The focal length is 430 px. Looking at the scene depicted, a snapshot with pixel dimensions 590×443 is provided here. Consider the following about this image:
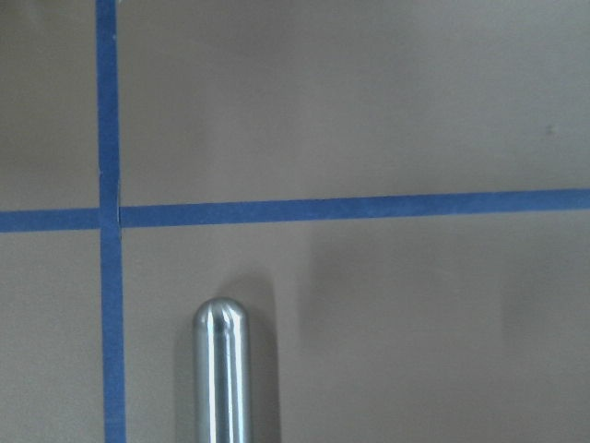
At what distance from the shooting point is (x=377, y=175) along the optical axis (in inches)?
7.95

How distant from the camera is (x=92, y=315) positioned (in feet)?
0.656

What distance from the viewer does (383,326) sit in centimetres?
20.1

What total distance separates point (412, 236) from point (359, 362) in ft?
0.209

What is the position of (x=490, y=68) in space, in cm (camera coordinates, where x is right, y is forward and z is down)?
(9.3, 20.3, -7.4)

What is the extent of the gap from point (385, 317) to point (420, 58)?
0.123 metres

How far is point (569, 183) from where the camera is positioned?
0.202m

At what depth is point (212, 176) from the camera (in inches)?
7.93

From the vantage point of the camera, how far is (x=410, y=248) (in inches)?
7.92

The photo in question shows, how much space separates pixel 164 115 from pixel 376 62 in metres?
0.103

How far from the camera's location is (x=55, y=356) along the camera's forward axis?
200mm

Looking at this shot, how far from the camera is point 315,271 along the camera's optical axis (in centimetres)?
20.1

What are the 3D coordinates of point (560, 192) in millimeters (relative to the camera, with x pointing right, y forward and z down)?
(125, 202, -15)

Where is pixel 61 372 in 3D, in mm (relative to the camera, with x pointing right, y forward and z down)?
(-109, 200, 69)

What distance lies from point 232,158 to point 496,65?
5.21 inches

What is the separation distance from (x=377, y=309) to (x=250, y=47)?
13.7 centimetres

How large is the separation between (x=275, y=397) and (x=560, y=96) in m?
0.195

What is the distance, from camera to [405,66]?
7.99 inches
